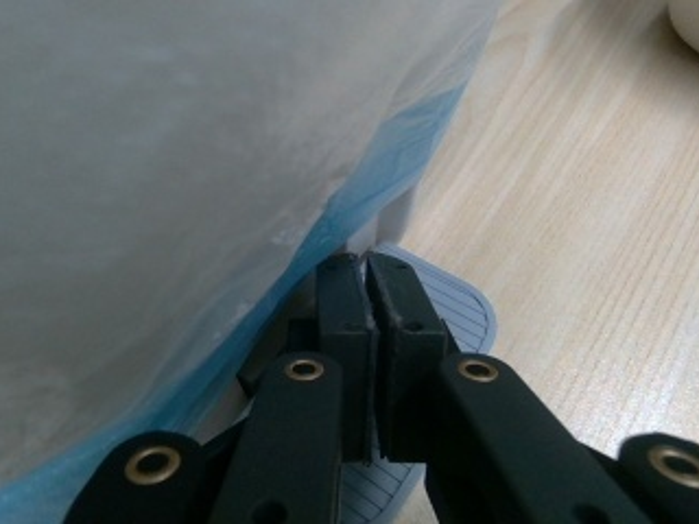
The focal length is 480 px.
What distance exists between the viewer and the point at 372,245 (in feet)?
0.414

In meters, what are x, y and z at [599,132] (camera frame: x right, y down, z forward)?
(0.090, -0.047, 0.176)

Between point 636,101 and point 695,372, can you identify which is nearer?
point 695,372

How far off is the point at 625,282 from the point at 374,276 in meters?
0.083

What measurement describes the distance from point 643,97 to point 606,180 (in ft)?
0.172

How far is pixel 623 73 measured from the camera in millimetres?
197

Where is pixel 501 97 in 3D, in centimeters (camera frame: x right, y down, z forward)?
(5.9, -6.5, 19.1)

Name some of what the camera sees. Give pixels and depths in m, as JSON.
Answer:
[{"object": "grey foot pedal", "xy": [461, 313], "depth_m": 0.130}]

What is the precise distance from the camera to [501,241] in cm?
14.6

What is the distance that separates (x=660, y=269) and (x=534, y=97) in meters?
0.085

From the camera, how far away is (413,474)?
0.099 meters

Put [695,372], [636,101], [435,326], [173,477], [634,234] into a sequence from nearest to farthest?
1. [173,477]
2. [435,326]
3. [695,372]
4. [634,234]
5. [636,101]

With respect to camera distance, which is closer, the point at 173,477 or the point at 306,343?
the point at 173,477

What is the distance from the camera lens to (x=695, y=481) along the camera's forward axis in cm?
5.6

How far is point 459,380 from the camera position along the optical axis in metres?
0.068

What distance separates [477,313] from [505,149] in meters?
0.071

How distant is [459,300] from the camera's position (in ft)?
0.436

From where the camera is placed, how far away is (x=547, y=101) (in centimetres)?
18.8
